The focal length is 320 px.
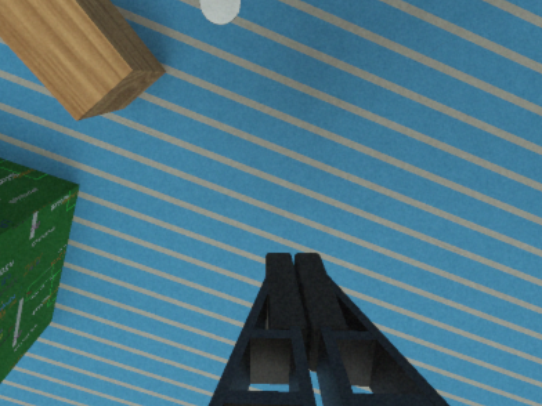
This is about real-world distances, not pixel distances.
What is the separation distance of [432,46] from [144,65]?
0.491 ft

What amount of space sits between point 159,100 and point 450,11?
0.531 feet

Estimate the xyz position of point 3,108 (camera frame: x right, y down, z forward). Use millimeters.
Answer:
(-159, -56, 172)

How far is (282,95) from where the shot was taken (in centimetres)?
17.9

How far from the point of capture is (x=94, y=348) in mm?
243

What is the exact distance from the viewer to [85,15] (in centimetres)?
11.3

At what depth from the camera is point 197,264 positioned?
0.219m

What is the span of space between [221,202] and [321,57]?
103mm

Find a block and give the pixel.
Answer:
[57,21]

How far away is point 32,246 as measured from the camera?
0.161m

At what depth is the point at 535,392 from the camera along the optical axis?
0.275m

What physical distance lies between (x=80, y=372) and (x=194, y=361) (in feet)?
0.304

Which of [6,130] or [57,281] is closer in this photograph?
[6,130]

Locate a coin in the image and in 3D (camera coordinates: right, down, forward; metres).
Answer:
(220, 2), at (-0.026, -0.105, 0.157)

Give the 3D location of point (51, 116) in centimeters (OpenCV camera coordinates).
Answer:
(-13.0, -5.2, 17.6)

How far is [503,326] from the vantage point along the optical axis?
0.249 metres

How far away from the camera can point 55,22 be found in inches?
4.44
